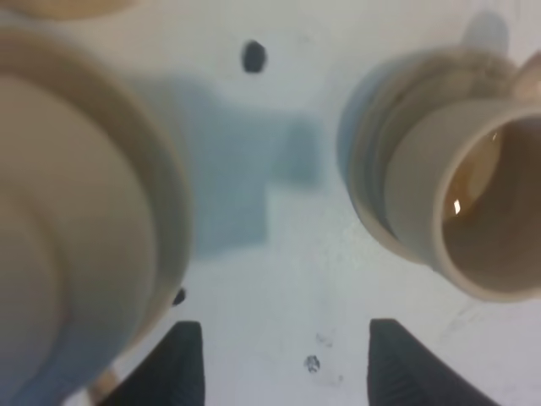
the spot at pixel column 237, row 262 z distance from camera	177 mm
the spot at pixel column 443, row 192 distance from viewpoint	138 mm
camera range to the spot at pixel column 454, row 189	176 mm
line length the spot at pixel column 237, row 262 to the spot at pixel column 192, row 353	73 mm
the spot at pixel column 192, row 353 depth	105 mm
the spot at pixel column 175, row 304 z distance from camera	177 mm
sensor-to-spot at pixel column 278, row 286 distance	182 mm
